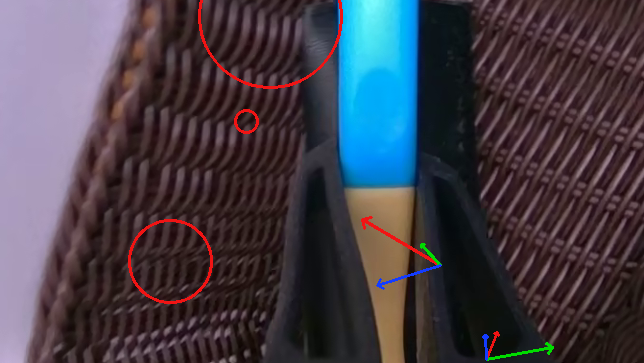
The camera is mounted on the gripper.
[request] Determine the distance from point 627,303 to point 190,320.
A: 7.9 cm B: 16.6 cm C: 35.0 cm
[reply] B
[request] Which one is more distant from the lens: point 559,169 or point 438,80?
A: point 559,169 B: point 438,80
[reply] A
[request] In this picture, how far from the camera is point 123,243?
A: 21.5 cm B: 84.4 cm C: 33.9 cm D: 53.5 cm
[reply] A
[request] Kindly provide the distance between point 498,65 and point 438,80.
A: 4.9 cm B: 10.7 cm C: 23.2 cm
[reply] A
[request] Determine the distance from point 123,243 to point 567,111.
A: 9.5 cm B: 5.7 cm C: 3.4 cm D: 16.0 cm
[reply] D
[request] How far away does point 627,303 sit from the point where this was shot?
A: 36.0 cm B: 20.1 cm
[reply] B
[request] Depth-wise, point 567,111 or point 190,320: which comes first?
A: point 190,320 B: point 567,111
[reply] B
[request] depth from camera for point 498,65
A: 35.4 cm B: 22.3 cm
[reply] B
